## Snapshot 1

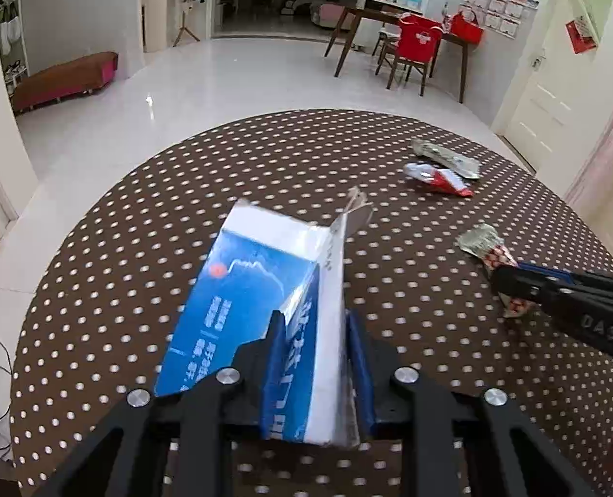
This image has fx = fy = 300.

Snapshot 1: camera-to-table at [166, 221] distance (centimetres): 18.8
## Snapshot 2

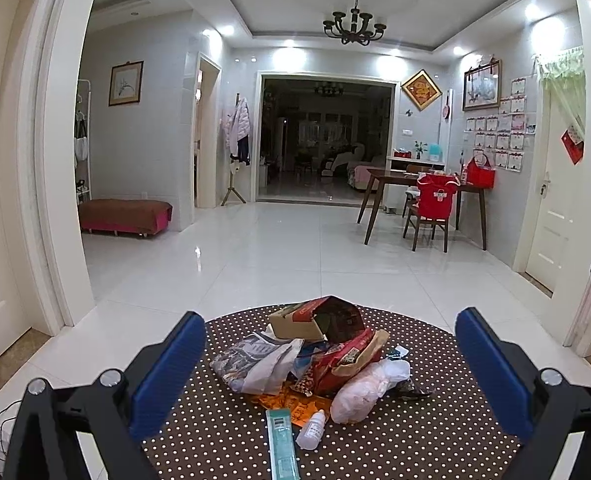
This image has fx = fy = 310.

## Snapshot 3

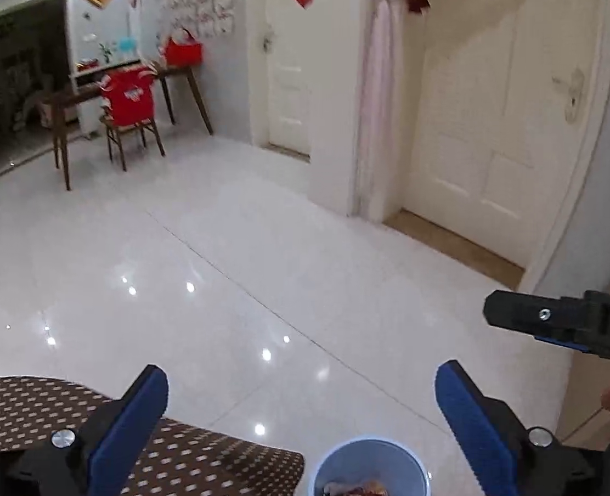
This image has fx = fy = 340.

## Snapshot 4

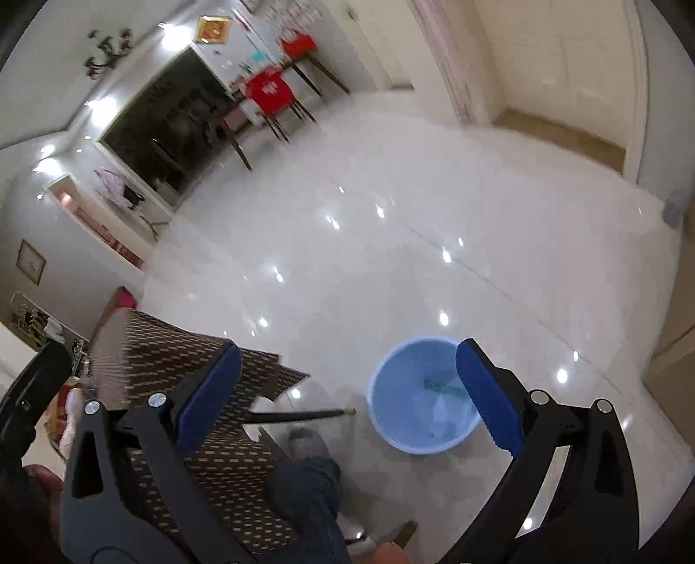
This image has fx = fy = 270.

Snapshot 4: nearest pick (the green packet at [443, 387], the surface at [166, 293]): green packet at [443, 387]
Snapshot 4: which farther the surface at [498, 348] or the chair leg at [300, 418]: surface at [498, 348]
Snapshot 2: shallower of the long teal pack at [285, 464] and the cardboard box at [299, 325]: long teal pack
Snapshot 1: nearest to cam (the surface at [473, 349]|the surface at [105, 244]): surface at [473, 349]
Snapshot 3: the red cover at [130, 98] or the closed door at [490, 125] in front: closed door
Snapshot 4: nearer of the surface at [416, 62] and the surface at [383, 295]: surface at [383, 295]
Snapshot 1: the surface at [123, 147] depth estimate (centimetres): 144.3
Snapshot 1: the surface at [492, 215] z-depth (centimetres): 22.8
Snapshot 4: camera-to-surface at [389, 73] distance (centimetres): 209.9
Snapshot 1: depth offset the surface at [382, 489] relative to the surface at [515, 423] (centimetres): 5.1
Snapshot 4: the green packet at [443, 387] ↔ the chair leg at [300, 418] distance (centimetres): 39.9
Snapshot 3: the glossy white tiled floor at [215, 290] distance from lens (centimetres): 136.3
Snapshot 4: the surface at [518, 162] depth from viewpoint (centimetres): 100.8
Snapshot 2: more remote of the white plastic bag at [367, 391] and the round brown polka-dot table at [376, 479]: white plastic bag
